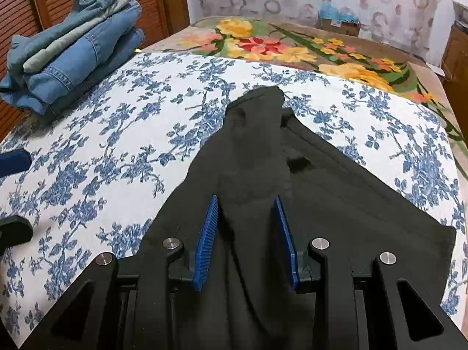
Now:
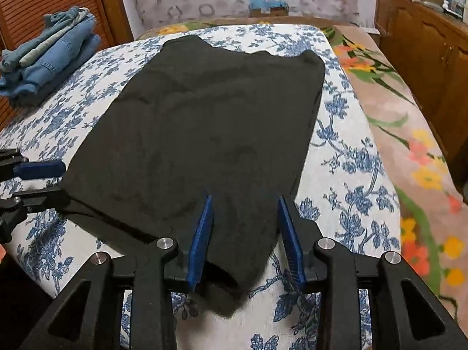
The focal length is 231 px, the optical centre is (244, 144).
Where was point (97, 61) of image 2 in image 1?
[134, 73]
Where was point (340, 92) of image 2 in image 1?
[457, 276]
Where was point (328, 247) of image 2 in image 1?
on the gripper
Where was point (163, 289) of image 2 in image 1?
on the gripper
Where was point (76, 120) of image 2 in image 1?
[89, 206]
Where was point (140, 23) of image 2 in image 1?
[199, 5]
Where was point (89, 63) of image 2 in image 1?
[123, 72]
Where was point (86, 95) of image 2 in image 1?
[107, 148]
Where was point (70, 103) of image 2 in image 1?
[85, 152]
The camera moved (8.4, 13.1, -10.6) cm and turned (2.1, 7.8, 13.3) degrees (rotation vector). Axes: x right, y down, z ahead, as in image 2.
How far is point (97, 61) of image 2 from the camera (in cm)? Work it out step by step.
Same point in image 1: (134, 73)
Lens distortion: too large to triangulate
Depth by eye ~ 41.1 cm
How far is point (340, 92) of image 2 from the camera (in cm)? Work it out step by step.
Same point in image 1: (457, 276)
Lens distortion: too large to triangulate
Depth by eye ~ 23.1 cm
